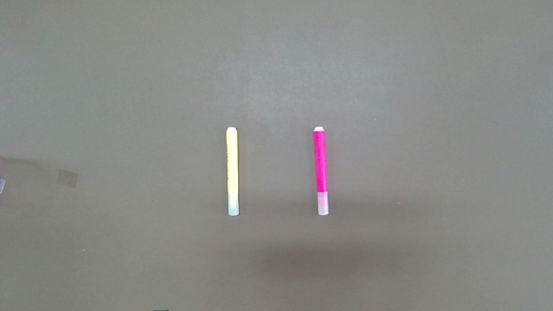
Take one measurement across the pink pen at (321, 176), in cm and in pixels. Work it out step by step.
Real span ≈ 13.4 cm
Endpoints: (318, 126), (324, 215)
Span in pixels = √((324 - 318)² + (215 - 126)²) = 89 px
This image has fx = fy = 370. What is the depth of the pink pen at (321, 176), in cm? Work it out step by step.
Distance = focal length · real span / span in pixels = 370 · 13.4 / 89 = 55.7 cm
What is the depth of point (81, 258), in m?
0.583
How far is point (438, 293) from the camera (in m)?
0.587
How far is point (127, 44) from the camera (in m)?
0.538
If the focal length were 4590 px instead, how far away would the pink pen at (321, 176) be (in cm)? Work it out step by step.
Distance = focal length · real span / span in pixels = 4590 · 13.4 / 89 = 691.1 cm
